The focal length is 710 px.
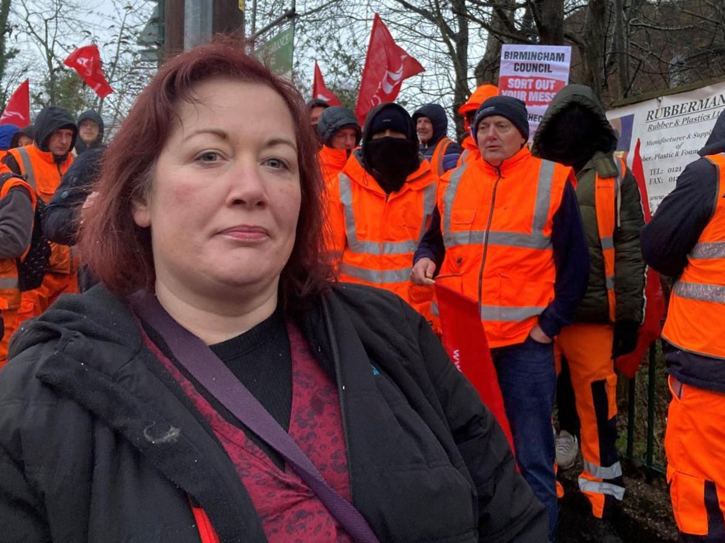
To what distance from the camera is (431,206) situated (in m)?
4.27

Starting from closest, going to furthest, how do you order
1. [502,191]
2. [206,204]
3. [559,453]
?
[206,204], [502,191], [559,453]

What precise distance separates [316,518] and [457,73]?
424 inches

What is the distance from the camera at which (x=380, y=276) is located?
4.10 m

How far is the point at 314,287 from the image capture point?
1799 mm

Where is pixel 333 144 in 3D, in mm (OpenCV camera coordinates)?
(-220, -984, 5513)

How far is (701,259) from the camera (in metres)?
2.90

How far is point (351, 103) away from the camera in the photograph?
55.8 ft

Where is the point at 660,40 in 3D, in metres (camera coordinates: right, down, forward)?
(4.77, -3.71, 11.12)

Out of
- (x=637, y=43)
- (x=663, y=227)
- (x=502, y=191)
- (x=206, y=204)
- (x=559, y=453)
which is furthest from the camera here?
(x=637, y=43)

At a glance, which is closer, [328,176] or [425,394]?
[425,394]

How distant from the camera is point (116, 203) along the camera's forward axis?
1.72 metres

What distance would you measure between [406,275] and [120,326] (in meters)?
2.75

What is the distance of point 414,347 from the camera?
176 centimetres

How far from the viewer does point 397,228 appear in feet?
13.7

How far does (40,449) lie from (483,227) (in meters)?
2.75

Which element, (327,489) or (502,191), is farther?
(502,191)

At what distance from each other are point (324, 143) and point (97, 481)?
4.50m

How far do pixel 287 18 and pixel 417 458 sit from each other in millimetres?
12324

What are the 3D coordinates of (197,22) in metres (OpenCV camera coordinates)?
(-0.92, -1.39, 4.03)

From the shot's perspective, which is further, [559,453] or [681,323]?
[559,453]

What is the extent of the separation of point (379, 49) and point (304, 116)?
22.1 feet

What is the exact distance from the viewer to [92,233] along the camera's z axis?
176 cm
